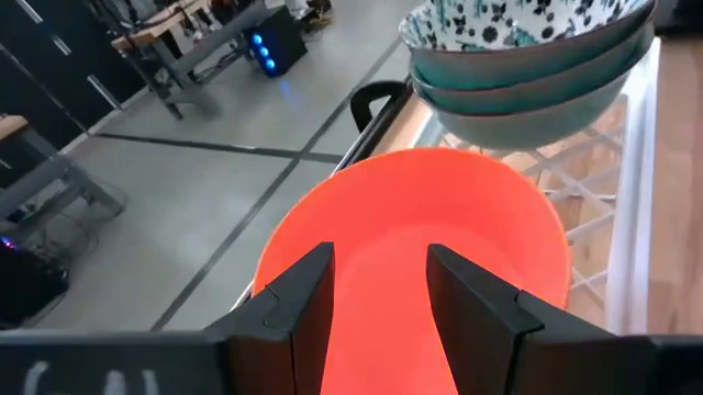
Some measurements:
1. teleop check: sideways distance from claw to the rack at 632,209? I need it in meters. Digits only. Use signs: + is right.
0.122
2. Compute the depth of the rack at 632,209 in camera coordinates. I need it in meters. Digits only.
0.168
